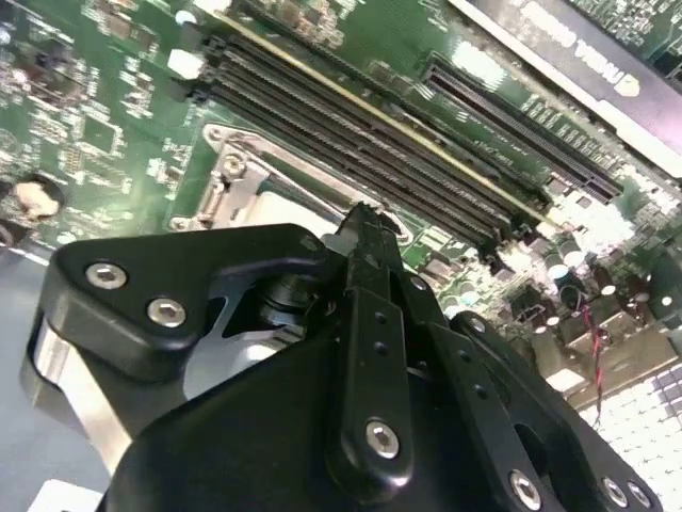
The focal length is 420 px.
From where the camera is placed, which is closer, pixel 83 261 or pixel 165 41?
pixel 83 261

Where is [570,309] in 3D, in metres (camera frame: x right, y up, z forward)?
(0.104, -0.025, 0.188)

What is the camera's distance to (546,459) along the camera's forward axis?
0.088 metres

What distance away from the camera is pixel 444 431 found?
78 millimetres

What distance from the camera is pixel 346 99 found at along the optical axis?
15.6 centimetres

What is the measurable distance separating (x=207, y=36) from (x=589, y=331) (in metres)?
0.204

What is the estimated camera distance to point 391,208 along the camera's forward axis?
0.186m

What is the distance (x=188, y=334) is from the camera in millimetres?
68

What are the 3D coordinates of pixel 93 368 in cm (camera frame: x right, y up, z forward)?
(-3.9, -1.8, 6.6)

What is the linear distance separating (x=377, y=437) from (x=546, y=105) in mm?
137

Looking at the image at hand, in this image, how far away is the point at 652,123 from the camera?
0.084 meters

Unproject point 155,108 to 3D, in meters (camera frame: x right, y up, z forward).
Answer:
(-0.075, 0.059, 0.171)

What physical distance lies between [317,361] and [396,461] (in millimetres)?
25

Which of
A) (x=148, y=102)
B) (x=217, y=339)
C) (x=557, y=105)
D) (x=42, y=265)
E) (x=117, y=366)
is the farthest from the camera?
(x=42, y=265)

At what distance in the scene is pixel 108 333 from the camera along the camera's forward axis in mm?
65

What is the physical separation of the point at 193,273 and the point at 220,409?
0.093ft

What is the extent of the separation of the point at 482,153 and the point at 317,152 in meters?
0.065

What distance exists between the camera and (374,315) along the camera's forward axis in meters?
0.091

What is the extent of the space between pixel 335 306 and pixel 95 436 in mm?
56

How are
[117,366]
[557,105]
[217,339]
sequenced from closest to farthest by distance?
[117,366], [217,339], [557,105]

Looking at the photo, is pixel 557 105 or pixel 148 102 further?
pixel 148 102

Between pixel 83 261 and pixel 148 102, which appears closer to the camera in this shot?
pixel 83 261

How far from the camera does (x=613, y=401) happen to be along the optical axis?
0.191 metres
